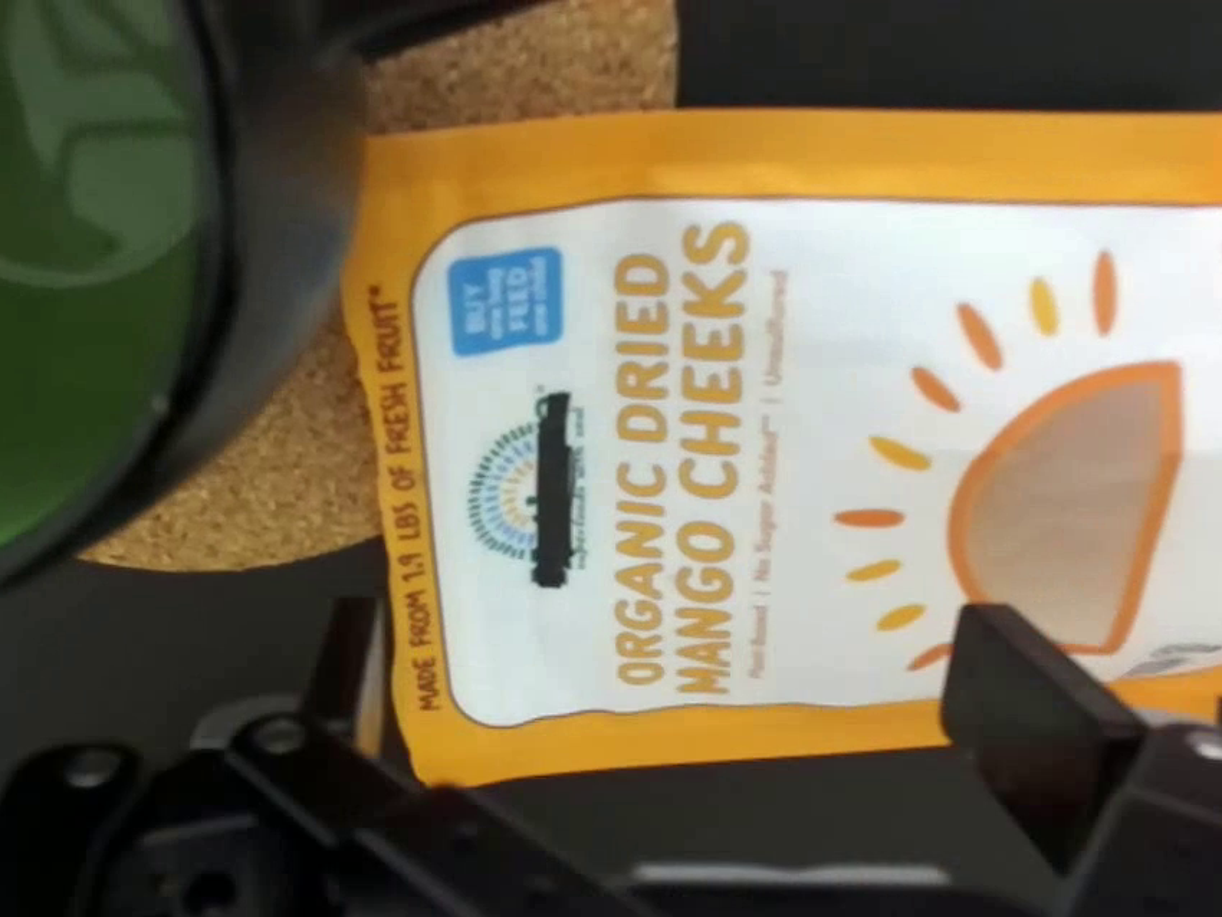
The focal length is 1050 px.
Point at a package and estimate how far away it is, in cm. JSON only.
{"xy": [828, 371], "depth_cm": 19.0}
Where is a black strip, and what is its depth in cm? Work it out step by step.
Position in the image: (552, 551)
Opposite edges: (553, 394), (553, 587)
Size in pixels = 587 − 394 = 193 px
Real size ≈ 4.0 cm
Depth = focal length × real size / size in pixels = 1050 × 4.0 / 193 = 21.8 cm
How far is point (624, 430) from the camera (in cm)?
20.1
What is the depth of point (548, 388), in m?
0.199
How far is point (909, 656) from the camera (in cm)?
21.3
